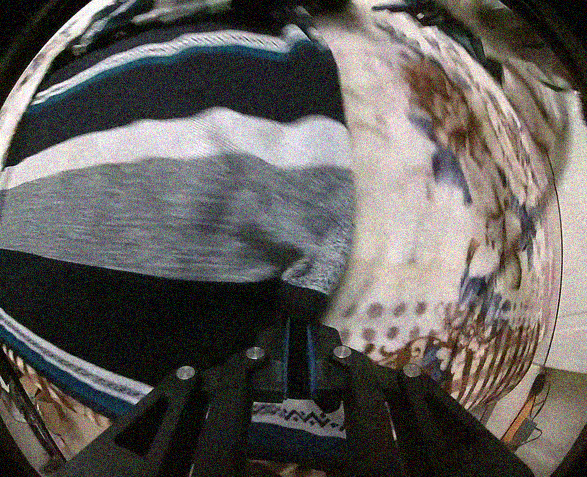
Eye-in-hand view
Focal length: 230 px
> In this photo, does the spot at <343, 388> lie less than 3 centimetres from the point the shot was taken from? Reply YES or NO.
NO
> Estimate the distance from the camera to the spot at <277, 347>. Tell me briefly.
8.3 centimetres, roughly.
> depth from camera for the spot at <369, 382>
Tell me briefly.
I'd estimate 6.2 centimetres.
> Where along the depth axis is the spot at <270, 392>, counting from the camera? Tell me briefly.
Estimated at 6.5 centimetres.
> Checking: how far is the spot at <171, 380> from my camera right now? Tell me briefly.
Looks like 6.1 centimetres.
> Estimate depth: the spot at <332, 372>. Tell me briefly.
Estimated at 7.2 centimetres.
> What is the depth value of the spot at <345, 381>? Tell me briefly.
Close to 6.7 centimetres.
